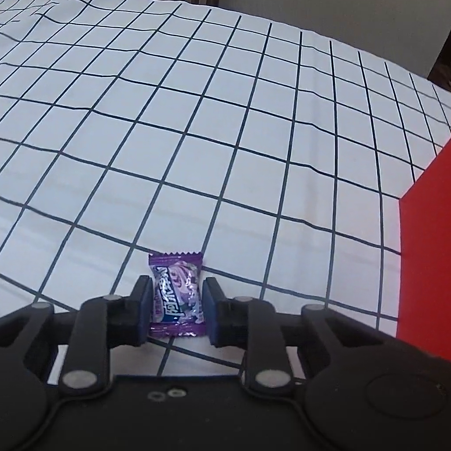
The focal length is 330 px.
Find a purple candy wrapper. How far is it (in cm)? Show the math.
Pixel: (178, 315)
Edge pixels: (175, 253), (178, 336)
Apparent span = √((178 - 175)² + (336 - 253)²) = 83 px
Physical span ≈ 4.0 cm
Depth = focal length · physical span / apparent span = 330 · 4.0 / 83 = 15.9 cm
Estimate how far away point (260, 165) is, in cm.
21.9
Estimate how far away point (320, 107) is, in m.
0.259
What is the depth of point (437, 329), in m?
0.117
